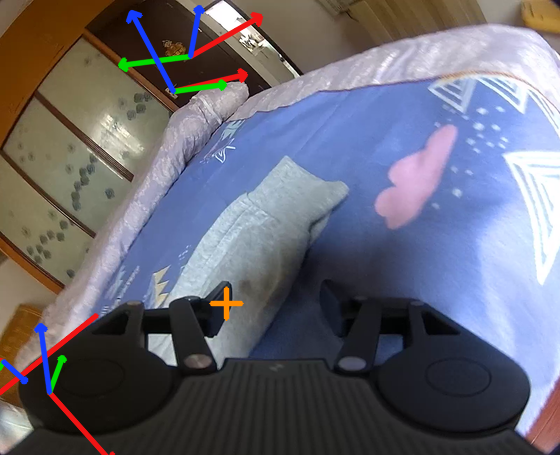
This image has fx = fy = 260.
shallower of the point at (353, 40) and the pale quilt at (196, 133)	pale quilt at (196, 133)
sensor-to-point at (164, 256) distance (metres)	0.45
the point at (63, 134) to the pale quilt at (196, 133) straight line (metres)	1.72
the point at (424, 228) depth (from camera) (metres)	0.12
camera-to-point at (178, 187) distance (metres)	0.72
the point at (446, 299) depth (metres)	0.09
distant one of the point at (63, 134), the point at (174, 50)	point at (174, 50)
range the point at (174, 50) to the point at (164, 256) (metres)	2.30
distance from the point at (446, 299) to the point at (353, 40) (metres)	1.58
